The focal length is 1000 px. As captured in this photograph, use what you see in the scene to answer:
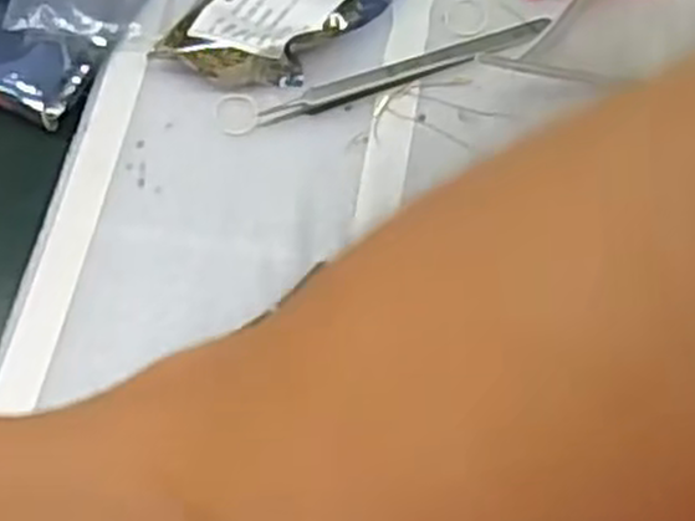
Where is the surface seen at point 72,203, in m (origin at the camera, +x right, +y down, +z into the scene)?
(-0.123, -0.026, 0.448)

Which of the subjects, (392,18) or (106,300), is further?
(392,18)

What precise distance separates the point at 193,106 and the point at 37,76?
7.8cm

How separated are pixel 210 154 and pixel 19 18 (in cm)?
11.8

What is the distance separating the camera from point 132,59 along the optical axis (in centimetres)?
47.4

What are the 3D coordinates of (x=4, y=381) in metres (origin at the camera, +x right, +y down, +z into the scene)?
(-0.139, 0.048, 0.415)

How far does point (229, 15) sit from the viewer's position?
46.3 centimetres

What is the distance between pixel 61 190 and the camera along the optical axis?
451 millimetres

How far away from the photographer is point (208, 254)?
435mm

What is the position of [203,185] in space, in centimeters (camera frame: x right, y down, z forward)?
(-6.5, -3.4, 44.9)

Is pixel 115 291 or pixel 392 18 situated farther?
pixel 392 18

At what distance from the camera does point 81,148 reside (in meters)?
0.460

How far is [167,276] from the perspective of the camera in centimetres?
43.1

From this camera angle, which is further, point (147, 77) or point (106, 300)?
point (147, 77)

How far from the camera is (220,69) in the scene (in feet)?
1.487

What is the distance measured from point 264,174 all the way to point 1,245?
0.120 meters

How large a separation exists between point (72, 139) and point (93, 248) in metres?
0.058

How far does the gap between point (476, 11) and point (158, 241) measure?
185 millimetres

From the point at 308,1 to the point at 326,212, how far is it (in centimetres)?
10.9

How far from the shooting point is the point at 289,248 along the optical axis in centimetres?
43.4

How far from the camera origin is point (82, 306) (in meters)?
0.426
